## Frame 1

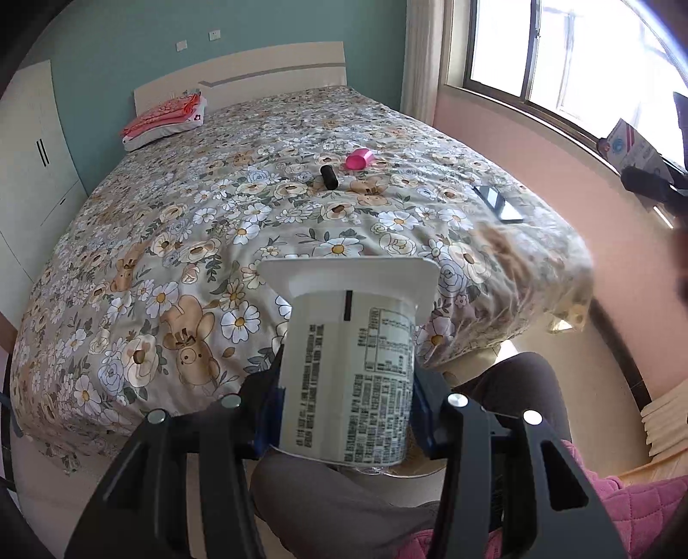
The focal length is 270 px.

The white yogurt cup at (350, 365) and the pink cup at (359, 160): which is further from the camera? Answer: the pink cup
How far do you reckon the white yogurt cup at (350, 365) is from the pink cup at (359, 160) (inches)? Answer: 27.8 inches
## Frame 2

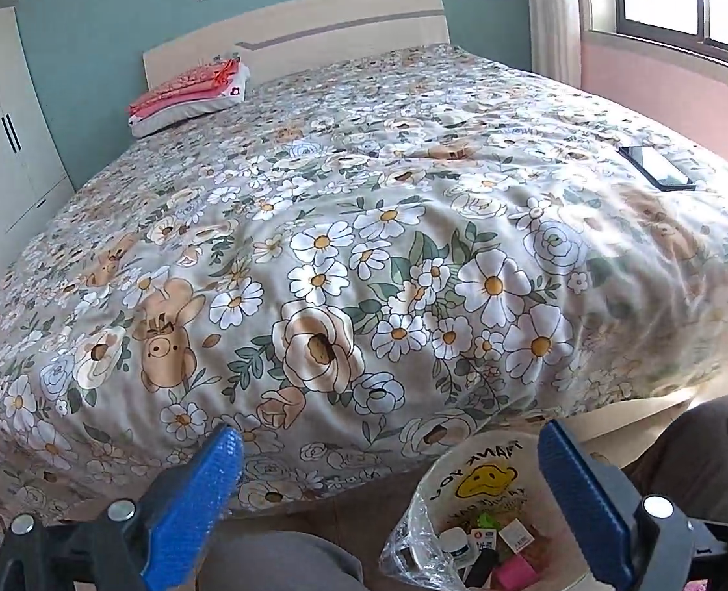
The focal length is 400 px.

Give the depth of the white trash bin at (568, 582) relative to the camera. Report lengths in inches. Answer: 13.0 inches
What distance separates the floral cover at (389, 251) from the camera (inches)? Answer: 16.2 inches
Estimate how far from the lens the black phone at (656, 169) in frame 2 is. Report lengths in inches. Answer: 19.9 inches
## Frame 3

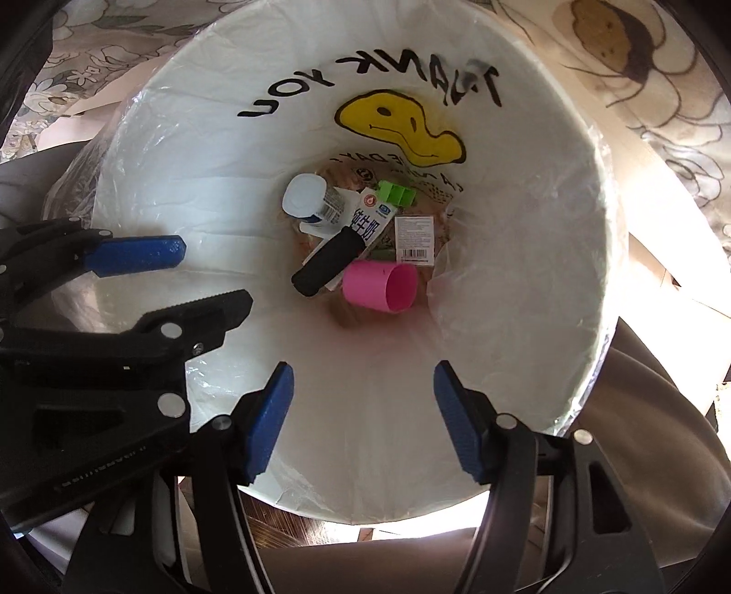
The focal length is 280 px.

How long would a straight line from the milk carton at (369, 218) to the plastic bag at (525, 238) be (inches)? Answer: 8.2 inches
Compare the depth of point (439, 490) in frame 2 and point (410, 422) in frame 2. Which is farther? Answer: point (439, 490) in frame 2
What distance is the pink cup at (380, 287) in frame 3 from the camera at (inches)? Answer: 10.8 inches
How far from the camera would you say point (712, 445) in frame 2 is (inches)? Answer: 9.9 inches
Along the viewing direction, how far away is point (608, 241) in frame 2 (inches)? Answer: 14.4 inches
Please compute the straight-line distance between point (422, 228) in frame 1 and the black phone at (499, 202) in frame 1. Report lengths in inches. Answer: 12.6 inches
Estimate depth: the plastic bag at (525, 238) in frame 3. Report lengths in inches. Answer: 4.3 inches
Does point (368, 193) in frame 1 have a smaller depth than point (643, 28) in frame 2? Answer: yes
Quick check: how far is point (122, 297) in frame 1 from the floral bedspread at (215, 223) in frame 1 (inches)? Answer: 10.6 inches
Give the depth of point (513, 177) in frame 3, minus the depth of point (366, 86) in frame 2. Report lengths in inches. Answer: -48.3 inches
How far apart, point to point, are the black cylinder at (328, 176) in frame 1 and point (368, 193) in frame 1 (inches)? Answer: 4.5 inches
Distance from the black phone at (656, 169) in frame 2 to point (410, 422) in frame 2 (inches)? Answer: 22.3 inches
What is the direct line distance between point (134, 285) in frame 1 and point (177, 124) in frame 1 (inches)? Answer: 59.7 inches
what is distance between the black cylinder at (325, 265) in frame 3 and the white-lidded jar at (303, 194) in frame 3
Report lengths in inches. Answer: 3.2 inches
